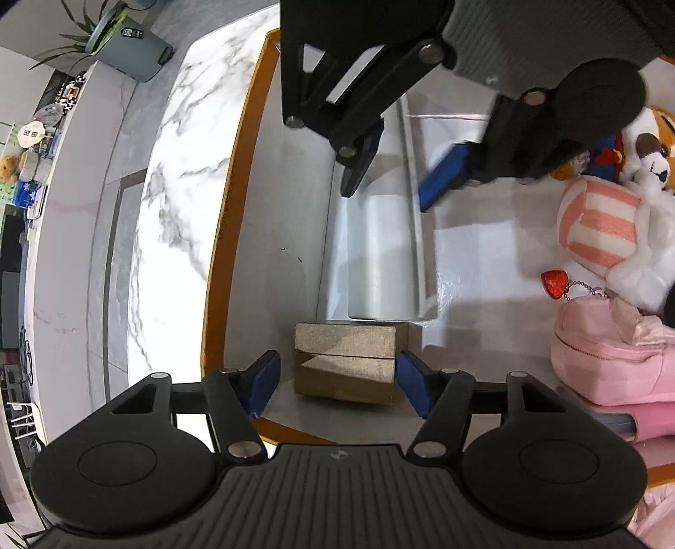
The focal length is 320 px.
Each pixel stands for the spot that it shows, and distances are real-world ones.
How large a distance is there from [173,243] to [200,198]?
0.057m

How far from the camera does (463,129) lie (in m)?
0.196

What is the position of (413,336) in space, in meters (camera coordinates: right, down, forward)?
(0.049, 0.036, 0.201)

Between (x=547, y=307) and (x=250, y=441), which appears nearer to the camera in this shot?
(x=250, y=441)

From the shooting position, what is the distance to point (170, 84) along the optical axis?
1.027m

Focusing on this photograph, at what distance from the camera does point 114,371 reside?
3.312ft

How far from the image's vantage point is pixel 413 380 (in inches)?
4.58

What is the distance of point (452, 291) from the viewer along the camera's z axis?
0.637 ft

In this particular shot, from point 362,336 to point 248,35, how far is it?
389 mm

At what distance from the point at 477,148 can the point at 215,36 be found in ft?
1.420

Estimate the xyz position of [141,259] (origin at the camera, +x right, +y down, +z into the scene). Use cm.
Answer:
(-23.7, -2.7, 32.4)

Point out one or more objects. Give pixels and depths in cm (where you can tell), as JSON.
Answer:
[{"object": "dog plush", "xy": [650, 152]}, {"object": "marble counter", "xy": [169, 211], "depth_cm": 30.8}, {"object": "small brown cardboard box", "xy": [348, 368]}, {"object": "white roll", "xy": [382, 254]}, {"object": "red heart charm", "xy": [555, 285], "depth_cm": 16.5}, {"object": "pink backpack", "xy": [612, 355]}]

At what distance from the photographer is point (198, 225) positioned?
286 millimetres

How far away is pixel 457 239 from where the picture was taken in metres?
0.195

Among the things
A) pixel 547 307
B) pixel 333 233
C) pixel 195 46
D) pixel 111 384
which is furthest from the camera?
pixel 111 384

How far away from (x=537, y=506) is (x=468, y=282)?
6.55 inches

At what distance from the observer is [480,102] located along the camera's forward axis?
18.5 cm

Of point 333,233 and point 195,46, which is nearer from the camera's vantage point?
point 333,233
